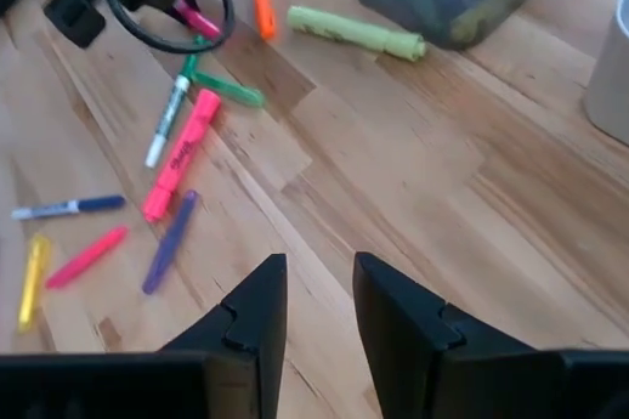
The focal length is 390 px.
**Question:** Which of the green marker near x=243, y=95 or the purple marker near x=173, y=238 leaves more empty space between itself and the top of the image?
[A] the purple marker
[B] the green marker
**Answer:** A

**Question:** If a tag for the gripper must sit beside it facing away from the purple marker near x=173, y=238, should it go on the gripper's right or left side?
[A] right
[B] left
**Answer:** A

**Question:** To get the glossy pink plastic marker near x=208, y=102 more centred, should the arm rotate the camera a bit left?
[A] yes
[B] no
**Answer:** A

